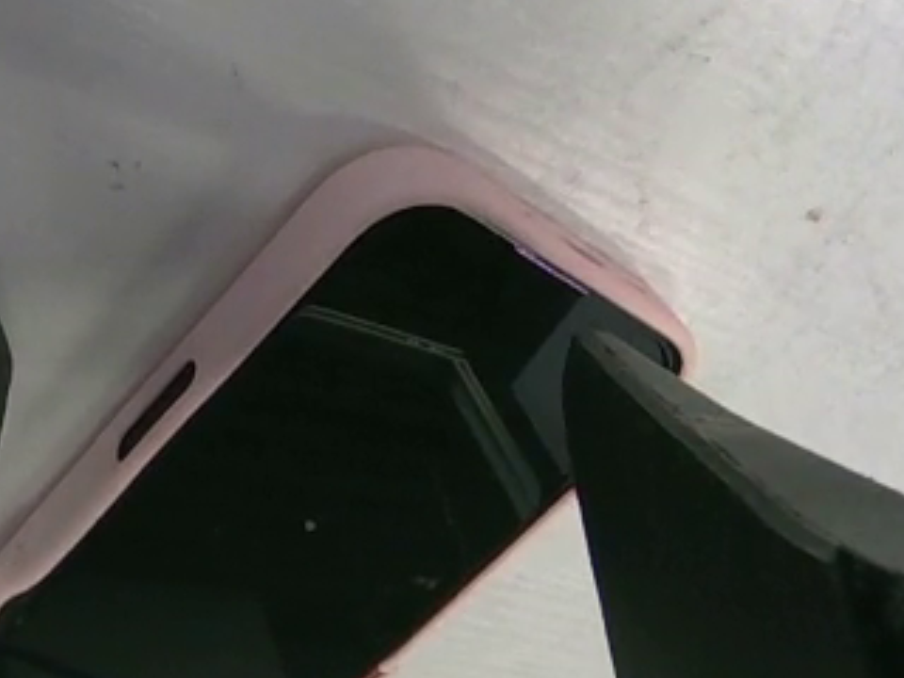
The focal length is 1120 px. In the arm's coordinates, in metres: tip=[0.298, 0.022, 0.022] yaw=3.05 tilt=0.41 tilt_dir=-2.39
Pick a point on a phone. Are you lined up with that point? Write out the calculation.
Phone: pixel (343, 444)
Going straight down, the gripper lands at: (274, 339)
Offset right in the image ≈ 0.010 m
Offset up in the image ≈ -0.023 m
Image right, in the arm's axes = (cos(yaw), sin(yaw)) = (cos(3.05), sin(3.05)) = (-0.996, 0.091)
Image up, in the arm's axes = (-sin(yaw), cos(yaw)) = (-0.091, -0.996)
Move = offset right × image right + offset up × image up = 0.010 × (-0.996, 0.091) + (-0.023) × (-0.091, -0.996) = (-0.008, 0.024) m
Target = tip + move = (0.298, 0.022) + (-0.008, 0.024) = (0.290, 0.046) m
Distance to move = √((-0.008)² + 0.024²) = 0.025 m
Lined up (within 0.02 m)? 0.025 ≥ 0.02, so no
